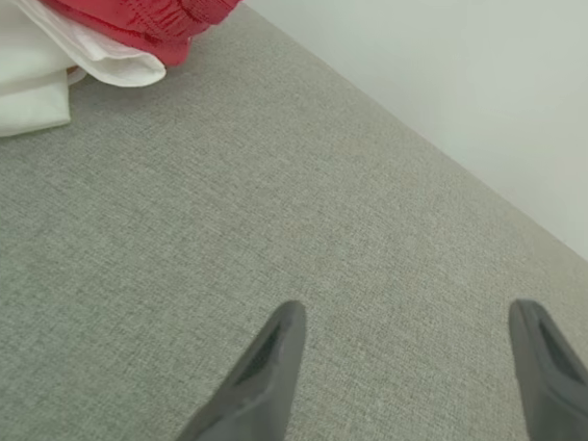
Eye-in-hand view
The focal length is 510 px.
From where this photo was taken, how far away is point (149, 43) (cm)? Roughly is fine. 26 centimeters.
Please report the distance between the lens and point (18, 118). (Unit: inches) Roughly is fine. 9 inches.
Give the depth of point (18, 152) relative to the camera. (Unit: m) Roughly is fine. 0.22 meters.
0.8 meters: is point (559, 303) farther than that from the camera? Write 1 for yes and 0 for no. 0
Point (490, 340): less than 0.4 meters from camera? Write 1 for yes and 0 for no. 1
